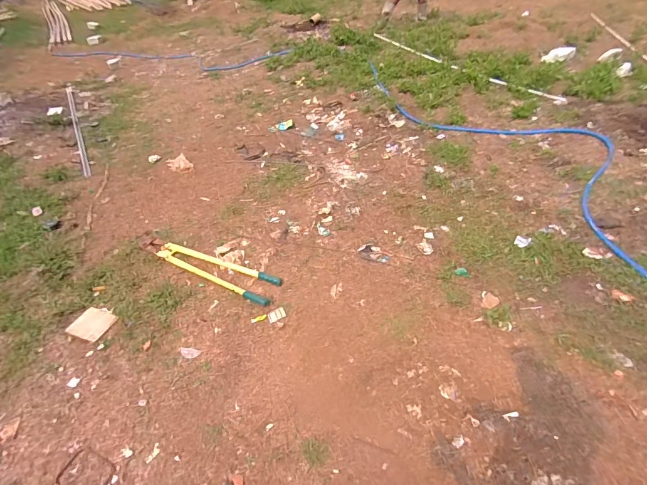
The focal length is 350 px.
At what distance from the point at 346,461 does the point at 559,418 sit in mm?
804

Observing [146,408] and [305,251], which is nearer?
[146,408]

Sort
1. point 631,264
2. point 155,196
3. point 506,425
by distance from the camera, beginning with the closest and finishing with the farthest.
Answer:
point 506,425 < point 631,264 < point 155,196

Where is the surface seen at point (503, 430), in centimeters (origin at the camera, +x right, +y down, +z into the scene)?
(66.0, 69.0, 129.9)

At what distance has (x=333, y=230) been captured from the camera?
2130 millimetres

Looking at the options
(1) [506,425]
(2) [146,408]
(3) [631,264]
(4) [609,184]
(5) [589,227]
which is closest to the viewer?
(1) [506,425]

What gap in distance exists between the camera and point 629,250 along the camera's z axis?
1.760 m

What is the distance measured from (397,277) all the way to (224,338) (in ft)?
3.015

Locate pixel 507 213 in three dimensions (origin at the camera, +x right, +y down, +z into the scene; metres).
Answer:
(1.107, -0.175, 2.127)

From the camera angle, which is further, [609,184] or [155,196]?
[155,196]

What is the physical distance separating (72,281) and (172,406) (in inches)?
40.24

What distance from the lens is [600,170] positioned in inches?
85.89

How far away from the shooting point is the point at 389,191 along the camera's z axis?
2397 mm

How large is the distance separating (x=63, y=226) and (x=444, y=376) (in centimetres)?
245.0

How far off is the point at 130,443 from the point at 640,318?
2.153 meters

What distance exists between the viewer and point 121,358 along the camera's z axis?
164.1 cm

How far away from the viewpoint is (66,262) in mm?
2065

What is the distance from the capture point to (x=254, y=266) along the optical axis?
2.004 meters

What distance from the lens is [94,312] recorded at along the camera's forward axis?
1810 millimetres

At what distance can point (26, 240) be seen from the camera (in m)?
2.207

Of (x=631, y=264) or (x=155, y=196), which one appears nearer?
(x=631, y=264)

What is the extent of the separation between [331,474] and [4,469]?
1215 millimetres

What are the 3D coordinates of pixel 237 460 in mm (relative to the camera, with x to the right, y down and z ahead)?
(-317, 804, 1301)
